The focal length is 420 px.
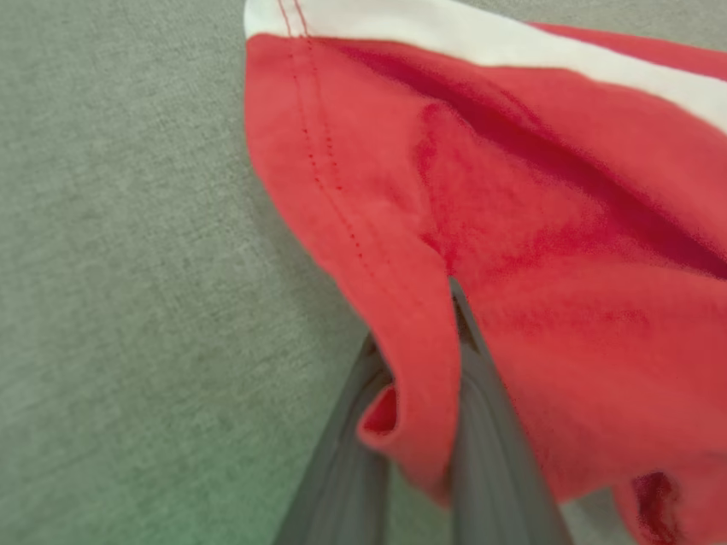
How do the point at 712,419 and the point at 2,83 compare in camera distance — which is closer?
the point at 712,419

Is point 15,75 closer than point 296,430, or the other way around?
point 296,430

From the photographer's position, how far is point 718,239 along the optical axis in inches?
4.24

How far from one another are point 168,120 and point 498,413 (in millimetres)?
122

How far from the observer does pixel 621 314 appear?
103mm

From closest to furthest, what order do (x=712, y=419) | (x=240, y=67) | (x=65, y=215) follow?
(x=712, y=419) < (x=65, y=215) < (x=240, y=67)

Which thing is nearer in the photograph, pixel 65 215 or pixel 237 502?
pixel 237 502

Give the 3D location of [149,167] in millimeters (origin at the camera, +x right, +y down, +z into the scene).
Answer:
(-59, -29, 122)

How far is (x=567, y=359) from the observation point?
0.318ft

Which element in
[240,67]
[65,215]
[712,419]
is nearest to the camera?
[712,419]

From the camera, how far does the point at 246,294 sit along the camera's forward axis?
0.109 metres

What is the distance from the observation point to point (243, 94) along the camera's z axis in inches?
5.30

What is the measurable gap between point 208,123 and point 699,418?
155mm

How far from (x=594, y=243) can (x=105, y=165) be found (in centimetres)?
14.0

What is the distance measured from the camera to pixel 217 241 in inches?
4.48

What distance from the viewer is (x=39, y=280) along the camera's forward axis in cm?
10.8

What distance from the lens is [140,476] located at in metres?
0.093

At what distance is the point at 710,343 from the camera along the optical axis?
101mm

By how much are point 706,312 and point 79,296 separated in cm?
16.3

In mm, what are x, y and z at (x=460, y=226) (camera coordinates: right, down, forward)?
(26, -13, 111)

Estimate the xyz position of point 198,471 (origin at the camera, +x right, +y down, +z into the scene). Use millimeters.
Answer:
(-36, 44, 94)

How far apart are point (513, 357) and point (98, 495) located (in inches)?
3.74

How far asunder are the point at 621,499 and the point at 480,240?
0.074 meters
